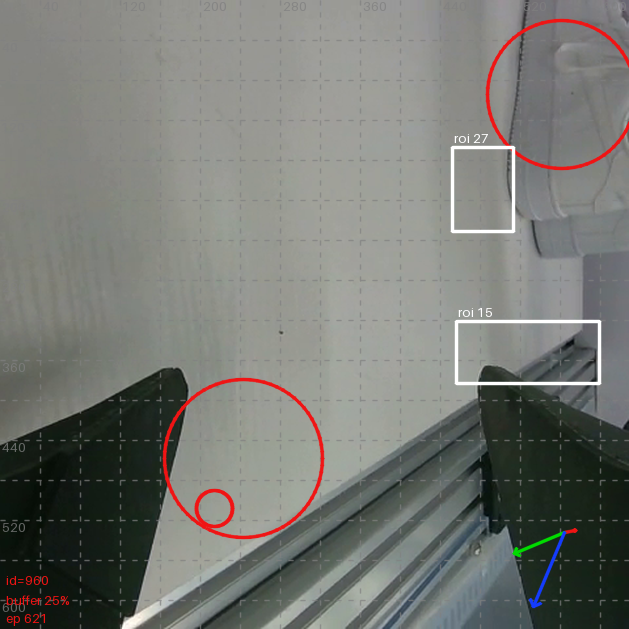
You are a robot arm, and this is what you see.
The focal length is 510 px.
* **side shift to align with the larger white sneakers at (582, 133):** 0.204 metres to the right.
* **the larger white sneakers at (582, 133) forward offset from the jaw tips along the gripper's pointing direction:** 0.299 metres.
